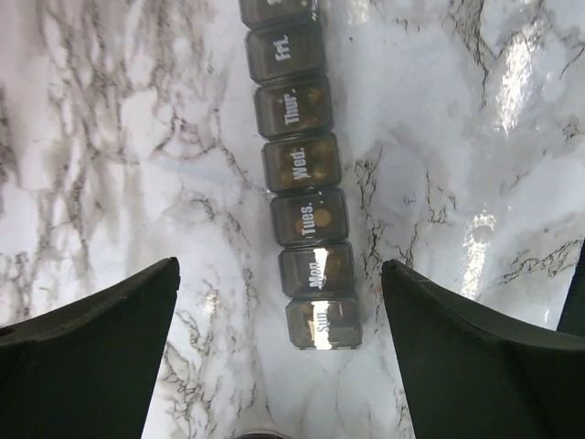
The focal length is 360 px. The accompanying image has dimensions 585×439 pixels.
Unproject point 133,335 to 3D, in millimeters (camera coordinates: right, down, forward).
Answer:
(-50, 34, 110)

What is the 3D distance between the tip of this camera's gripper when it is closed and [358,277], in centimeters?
7.3

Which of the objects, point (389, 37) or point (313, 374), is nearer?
point (389, 37)

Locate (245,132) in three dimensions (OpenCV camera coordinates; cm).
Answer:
(-2.9, -5.4, 21.3)

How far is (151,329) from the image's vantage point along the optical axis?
0.404ft

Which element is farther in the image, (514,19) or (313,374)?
(313,374)

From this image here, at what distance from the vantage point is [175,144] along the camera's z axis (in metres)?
0.23

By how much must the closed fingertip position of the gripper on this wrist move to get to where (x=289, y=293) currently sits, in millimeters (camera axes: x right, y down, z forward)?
(3, 19, 44)

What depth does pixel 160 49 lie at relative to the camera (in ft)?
0.72

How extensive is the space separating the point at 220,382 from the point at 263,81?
0.19 meters

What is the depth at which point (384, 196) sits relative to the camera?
197 millimetres

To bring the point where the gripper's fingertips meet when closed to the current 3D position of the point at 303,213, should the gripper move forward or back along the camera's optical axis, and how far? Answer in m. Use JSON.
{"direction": "forward", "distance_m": 0.037}

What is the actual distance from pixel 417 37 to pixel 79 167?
229 mm

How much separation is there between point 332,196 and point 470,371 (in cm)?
12.0

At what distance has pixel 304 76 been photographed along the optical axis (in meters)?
0.18

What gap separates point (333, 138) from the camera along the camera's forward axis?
0.18m

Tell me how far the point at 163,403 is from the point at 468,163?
0.831 ft

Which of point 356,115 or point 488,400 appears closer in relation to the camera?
point 488,400

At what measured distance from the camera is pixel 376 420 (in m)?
0.21

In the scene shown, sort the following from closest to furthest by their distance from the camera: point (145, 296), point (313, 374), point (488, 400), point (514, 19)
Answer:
point (488, 400) < point (145, 296) < point (514, 19) < point (313, 374)

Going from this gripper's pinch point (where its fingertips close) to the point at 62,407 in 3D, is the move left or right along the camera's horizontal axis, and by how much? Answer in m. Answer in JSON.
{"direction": "left", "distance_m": 0.045}

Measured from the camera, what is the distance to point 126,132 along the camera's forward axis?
23.3 centimetres

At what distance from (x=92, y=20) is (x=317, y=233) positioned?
0.663 feet

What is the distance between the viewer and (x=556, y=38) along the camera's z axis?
0.552 ft

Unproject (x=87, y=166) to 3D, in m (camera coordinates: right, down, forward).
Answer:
(-0.143, -0.039, 0.244)

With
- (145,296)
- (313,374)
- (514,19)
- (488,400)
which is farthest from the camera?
(313,374)

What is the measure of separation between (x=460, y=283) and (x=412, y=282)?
9.5 cm
